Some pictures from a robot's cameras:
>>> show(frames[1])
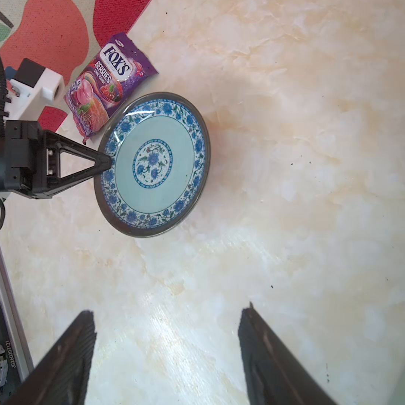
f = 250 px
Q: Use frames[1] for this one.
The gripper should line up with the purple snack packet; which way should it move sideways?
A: Left
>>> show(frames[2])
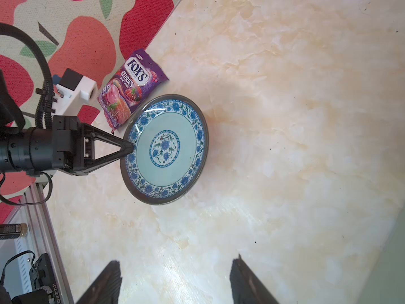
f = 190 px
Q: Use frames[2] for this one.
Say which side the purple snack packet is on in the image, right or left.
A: Left
